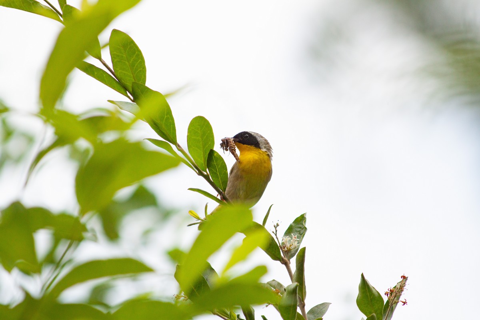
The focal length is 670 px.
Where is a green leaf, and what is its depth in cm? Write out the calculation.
Pixel: (115, 171)
Edge pixels: (76, 192), (165, 154)
Span in the image = √((165 − 76)² + (192 − 154)²) = 97 px
Physical span ≈ 6.0 cm
Distance = focal length × physical span ÷ span in the image = 670 × 6.0 ÷ 97 = 41.4 cm
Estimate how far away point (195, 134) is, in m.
0.545
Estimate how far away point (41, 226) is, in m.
0.412
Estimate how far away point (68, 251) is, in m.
0.411
